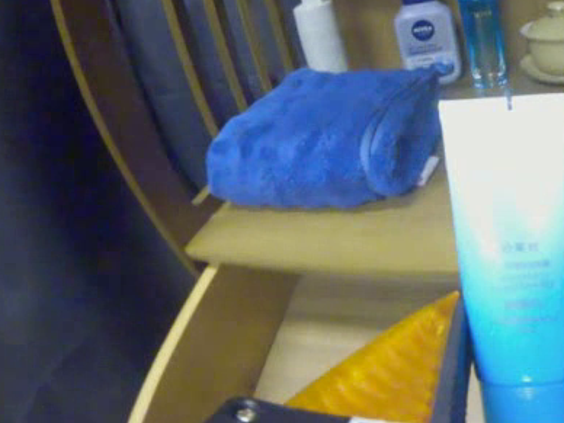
[request] Estimate the real-world distance between the surface at <368, 194> and the white pump bottle seen at <316, 18>. Answer in millimetres.
[reply] 246
[request] Which one is less deep in the scene, the surface at <154, 272> or the small blue-capped bottle seen at <426, 31>?
[reply] small blue-capped bottle seen at <426, 31>
[request] Need depth of the saucer seen at <563, 80> from the camera. Answer in millimetres.
[reply] 356
